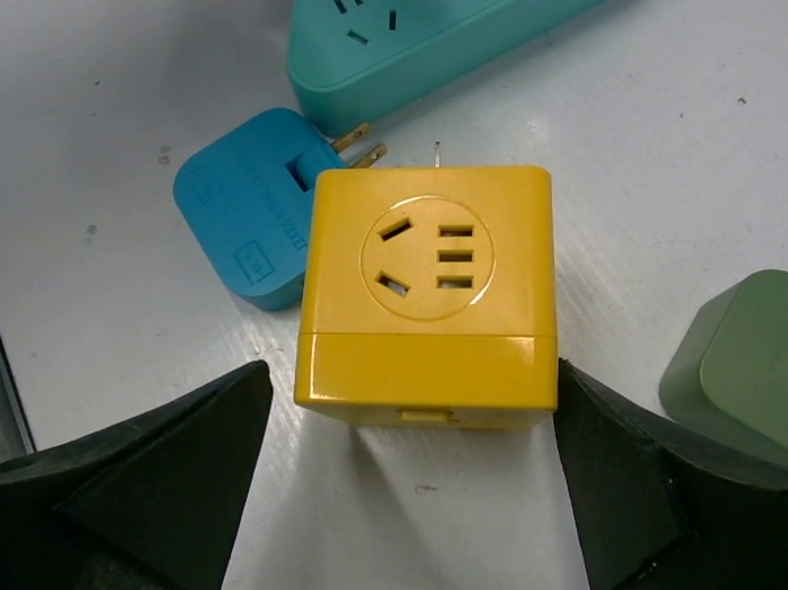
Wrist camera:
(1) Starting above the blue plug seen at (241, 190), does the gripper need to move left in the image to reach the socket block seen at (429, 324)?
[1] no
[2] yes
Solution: 1
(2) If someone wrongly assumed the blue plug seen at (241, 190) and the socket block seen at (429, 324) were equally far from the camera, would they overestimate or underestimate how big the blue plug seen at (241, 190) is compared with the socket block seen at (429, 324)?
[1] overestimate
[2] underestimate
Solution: 2
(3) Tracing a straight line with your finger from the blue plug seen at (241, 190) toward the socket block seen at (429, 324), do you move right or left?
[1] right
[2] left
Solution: 1
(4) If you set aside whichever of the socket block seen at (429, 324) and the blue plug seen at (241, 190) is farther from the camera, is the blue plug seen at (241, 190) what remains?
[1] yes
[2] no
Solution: 2
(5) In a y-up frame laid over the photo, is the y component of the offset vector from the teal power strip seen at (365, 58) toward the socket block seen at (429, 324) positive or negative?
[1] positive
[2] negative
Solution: 2
